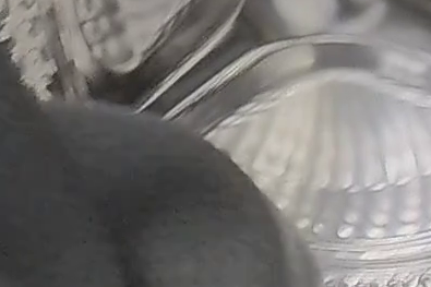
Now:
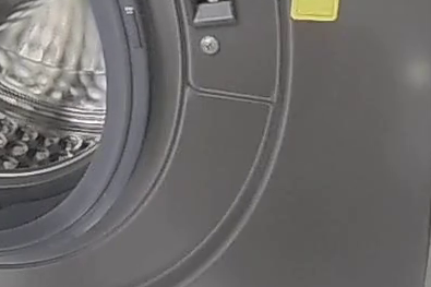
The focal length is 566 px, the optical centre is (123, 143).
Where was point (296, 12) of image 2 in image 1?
out of view
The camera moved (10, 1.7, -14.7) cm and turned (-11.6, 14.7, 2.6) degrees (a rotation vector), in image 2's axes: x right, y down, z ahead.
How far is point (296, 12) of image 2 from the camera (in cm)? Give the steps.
Same point in image 1: out of view, so can't triangulate
Estimated depth ≈ 23.1 cm
